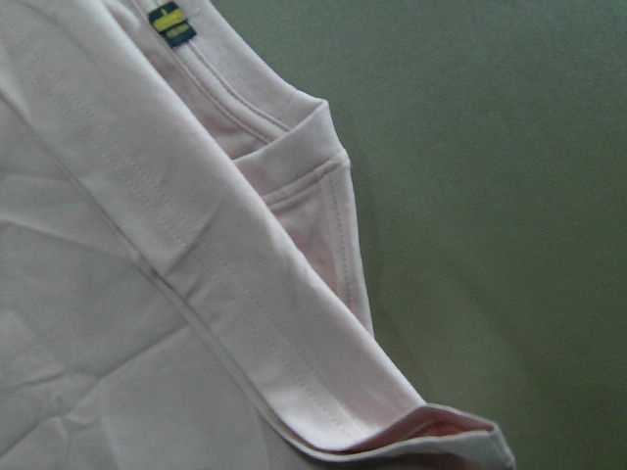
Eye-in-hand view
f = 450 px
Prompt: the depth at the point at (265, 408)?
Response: Somewhere near 16.4 centimetres.

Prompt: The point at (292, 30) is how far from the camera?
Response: I'd estimate 17.1 centimetres.

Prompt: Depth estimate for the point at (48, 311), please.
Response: Around 16.4 centimetres.

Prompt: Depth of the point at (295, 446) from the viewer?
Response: It's roughly 16.2 centimetres from the lens.

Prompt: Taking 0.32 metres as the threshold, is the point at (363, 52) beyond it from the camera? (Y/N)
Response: N.

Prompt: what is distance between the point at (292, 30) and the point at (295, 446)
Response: ~15.4 centimetres

